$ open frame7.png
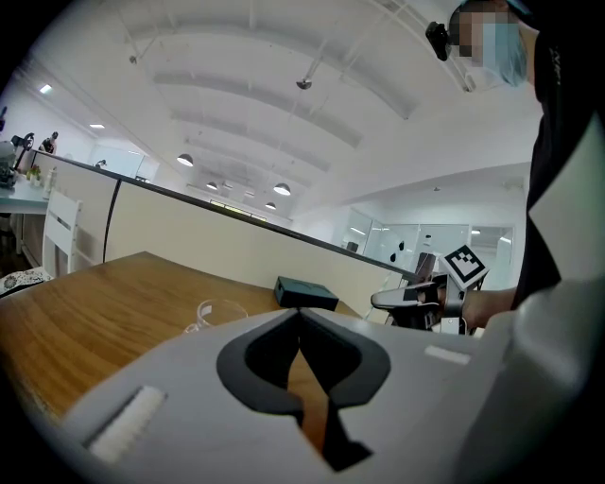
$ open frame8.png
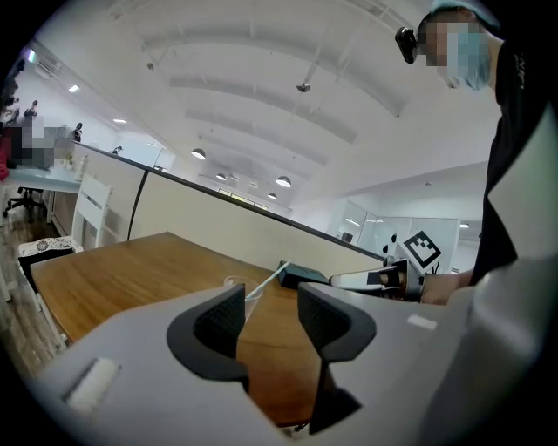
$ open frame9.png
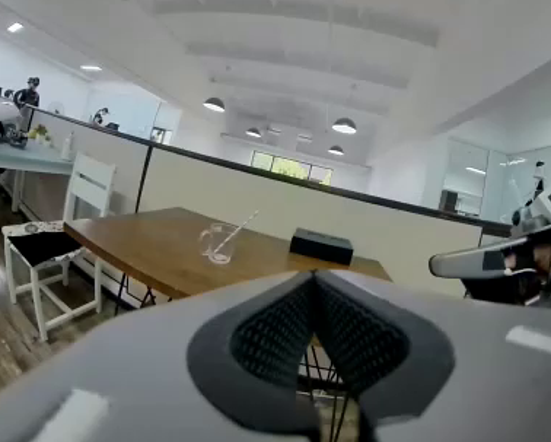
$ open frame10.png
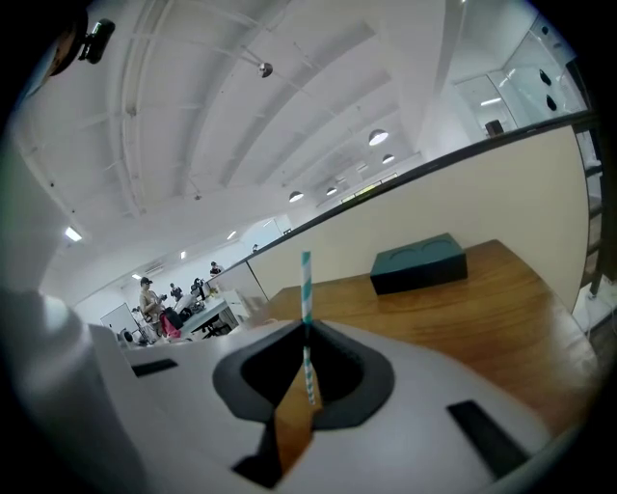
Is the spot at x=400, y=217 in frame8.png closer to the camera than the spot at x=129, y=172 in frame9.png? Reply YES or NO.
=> NO
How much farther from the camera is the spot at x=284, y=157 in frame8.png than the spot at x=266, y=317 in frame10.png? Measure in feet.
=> 12.6 feet
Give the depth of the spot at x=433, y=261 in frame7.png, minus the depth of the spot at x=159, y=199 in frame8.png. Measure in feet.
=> 2.2 feet
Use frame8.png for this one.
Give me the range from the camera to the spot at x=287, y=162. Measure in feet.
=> 15.2 feet
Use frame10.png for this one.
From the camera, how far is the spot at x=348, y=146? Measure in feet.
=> 14.0 feet
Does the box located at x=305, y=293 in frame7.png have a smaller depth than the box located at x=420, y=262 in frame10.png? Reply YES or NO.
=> NO
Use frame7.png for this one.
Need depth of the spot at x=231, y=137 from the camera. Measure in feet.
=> 11.3 feet
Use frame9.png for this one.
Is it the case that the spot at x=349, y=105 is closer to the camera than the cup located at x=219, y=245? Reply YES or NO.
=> NO
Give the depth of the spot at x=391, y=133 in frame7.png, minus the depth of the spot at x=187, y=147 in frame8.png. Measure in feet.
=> -6.1 feet
